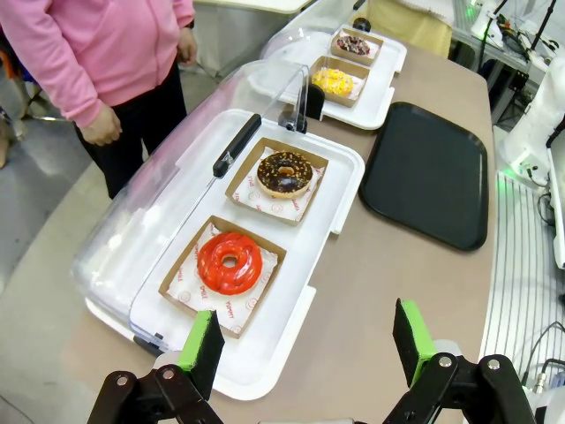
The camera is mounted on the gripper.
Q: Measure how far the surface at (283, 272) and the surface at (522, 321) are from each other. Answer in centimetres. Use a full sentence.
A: A string stretched from the surface at (283, 272) to the surface at (522, 321) would measure 58.2 cm.
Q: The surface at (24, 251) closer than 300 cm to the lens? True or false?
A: true
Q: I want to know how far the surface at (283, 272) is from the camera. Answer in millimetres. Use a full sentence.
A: The estimated depth of the surface at (283, 272) from the camera is 467 mm.
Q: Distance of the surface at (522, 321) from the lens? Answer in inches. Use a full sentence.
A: Relative to the camera, the surface at (522, 321) sits at a depth of 22.1 in.
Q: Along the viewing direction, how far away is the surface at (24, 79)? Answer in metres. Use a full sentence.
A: The surface at (24, 79) is at a depth of 1.551 m.
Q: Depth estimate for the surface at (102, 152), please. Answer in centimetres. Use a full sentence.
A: The estimated depth of the surface at (102, 152) from the camera is 84.0 cm.
